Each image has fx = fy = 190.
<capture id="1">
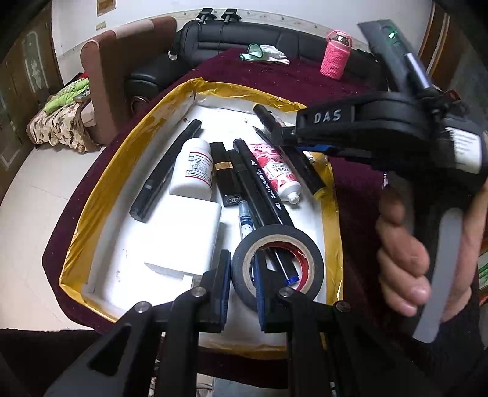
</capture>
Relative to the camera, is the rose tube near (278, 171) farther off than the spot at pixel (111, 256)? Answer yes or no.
Yes
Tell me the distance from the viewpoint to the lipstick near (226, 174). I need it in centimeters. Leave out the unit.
16.8
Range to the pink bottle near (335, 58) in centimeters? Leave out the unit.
40.6
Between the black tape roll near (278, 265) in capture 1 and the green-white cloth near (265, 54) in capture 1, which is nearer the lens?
black tape roll
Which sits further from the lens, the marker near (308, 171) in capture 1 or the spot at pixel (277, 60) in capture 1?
spot at pixel (277, 60) in capture 1
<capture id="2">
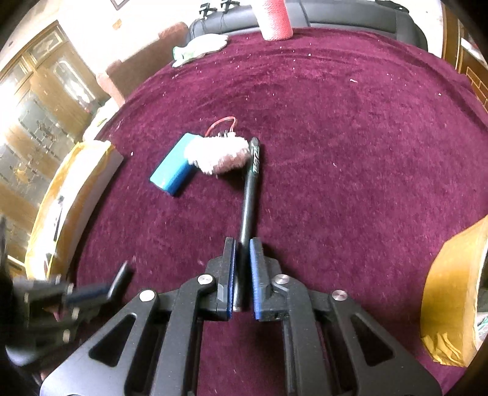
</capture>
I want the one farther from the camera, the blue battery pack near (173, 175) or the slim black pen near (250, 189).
blue battery pack
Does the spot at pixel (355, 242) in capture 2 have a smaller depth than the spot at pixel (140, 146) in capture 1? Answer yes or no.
Yes
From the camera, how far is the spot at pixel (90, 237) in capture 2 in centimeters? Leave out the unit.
19.1
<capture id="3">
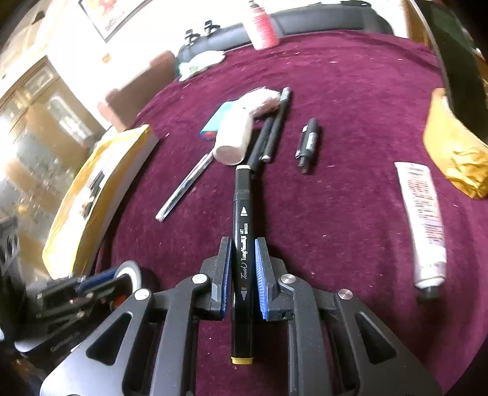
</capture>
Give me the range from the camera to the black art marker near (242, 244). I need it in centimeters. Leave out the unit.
11.2
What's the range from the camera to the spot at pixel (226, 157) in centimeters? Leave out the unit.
17.3
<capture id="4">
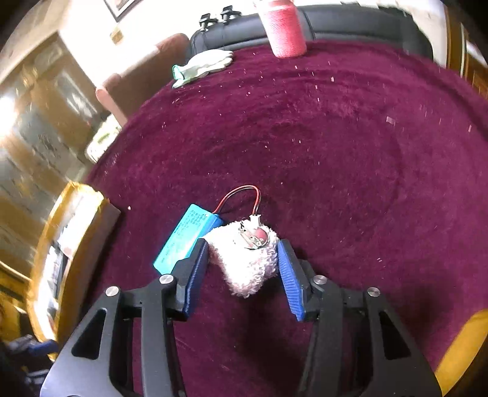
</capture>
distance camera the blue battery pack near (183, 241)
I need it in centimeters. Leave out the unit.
14.0
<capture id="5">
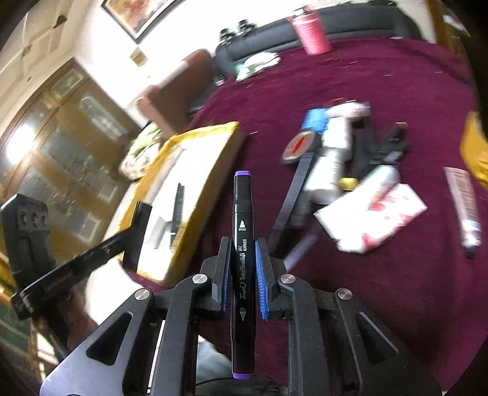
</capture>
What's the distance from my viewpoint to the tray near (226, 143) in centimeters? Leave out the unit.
29.2
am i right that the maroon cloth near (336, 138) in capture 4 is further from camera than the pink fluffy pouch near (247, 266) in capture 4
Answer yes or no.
Yes
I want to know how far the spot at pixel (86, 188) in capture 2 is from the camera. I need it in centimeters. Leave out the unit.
19.3
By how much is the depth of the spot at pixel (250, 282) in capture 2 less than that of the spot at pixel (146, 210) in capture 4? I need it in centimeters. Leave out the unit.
8.5
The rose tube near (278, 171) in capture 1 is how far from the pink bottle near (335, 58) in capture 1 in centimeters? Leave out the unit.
56.1
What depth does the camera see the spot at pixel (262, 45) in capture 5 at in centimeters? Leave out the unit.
112.2
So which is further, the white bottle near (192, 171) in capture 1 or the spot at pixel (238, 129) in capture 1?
spot at pixel (238, 129) in capture 1
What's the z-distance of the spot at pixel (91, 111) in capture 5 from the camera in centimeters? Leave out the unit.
214.5
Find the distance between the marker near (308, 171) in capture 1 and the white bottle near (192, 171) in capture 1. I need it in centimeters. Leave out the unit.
9.6
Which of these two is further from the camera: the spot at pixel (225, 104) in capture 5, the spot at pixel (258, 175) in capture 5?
spot at pixel (225, 104) in capture 5
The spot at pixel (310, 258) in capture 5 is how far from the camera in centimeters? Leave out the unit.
17.7
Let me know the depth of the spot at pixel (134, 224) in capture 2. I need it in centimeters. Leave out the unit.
17.3
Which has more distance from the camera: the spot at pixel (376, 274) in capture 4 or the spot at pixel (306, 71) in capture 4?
spot at pixel (306, 71) in capture 4
